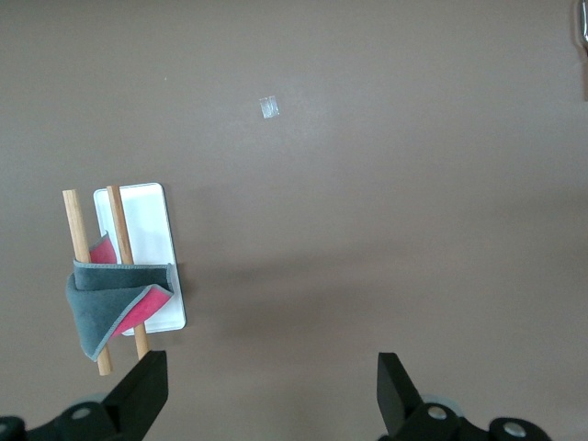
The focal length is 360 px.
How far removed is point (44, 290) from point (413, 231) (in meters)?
0.608

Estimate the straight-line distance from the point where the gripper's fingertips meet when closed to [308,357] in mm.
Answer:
467

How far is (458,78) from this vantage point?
21.58 inches

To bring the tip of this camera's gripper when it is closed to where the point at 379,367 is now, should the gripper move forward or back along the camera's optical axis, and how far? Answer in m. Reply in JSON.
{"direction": "back", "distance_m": 0.021}

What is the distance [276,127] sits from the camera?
0.550 meters

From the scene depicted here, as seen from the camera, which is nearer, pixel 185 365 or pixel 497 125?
pixel 497 125

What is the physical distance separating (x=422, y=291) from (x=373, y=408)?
22.3cm

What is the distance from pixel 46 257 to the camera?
56.7cm

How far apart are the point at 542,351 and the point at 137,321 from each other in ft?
2.161

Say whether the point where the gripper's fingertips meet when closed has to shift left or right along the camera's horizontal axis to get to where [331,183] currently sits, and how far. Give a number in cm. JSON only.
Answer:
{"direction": "right", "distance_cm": 6.4}

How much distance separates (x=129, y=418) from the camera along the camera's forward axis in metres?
0.116

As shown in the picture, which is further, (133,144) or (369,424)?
(369,424)

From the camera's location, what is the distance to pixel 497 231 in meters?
0.581

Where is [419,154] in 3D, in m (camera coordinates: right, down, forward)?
(0.194, -0.110, 0.562)

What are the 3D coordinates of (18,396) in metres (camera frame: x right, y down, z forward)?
(-0.468, 0.289, 0.596)

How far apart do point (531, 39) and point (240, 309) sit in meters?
0.623

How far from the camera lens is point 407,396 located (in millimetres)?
115

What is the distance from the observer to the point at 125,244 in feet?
1.531

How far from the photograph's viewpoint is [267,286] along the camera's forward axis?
22.92 inches

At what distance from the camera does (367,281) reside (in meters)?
0.586

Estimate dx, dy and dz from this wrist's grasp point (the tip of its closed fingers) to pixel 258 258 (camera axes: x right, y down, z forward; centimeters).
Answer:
(-5.1, -0.7, 41.2)

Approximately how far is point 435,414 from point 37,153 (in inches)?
25.48

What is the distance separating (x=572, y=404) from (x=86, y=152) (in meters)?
0.922

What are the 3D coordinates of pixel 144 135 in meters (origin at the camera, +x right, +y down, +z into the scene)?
(-0.235, -0.137, 0.546)

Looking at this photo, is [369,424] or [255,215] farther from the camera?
[369,424]
